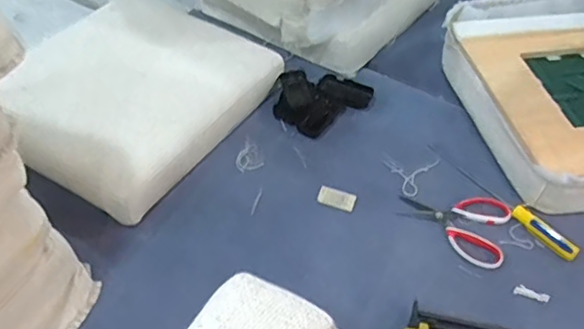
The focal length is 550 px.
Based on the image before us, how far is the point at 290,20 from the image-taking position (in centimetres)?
109.0

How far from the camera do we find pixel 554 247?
85.6 cm

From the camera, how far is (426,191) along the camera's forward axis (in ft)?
3.12

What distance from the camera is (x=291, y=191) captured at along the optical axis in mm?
952

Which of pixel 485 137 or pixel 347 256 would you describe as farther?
pixel 485 137

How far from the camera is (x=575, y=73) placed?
3.422 feet

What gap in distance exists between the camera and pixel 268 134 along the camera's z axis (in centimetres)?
102.3

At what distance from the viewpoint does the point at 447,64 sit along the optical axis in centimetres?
111.3

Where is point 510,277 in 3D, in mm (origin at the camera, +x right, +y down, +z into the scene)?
(336, 174, 837)

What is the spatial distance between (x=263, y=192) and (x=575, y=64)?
66.7cm

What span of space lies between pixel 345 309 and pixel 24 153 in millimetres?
571

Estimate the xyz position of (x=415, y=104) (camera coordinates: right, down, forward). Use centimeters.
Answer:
(25.6, -12.4, 113.0)

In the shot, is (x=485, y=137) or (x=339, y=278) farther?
(x=485, y=137)

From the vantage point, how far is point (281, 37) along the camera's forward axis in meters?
1.14

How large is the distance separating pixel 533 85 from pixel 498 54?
88 millimetres

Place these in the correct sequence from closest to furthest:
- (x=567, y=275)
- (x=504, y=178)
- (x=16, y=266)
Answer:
1. (x=16, y=266)
2. (x=567, y=275)
3. (x=504, y=178)

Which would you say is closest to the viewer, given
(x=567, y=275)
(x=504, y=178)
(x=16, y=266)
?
(x=16, y=266)

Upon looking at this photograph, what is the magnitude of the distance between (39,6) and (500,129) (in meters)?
1.31

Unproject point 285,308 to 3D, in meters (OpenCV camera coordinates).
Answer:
(-0.004, 0.091, 0.351)

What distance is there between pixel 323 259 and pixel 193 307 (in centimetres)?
21.6

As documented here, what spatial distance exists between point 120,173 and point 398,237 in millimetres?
453

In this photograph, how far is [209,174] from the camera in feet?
3.17
